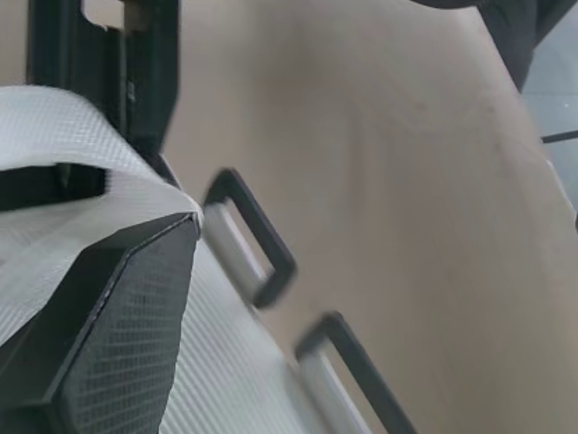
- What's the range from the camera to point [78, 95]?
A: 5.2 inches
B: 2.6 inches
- A
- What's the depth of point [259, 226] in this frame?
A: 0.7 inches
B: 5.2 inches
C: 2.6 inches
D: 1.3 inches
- B
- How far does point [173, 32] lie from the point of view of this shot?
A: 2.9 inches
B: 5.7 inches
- B
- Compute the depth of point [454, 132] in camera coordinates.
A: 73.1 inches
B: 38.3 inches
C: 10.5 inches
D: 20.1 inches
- C
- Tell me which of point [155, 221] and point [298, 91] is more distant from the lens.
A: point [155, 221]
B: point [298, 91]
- B
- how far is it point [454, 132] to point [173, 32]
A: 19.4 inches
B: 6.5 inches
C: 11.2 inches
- B
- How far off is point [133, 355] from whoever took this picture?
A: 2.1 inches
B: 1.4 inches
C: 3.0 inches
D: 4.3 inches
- C
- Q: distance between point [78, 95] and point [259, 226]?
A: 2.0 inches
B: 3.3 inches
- A
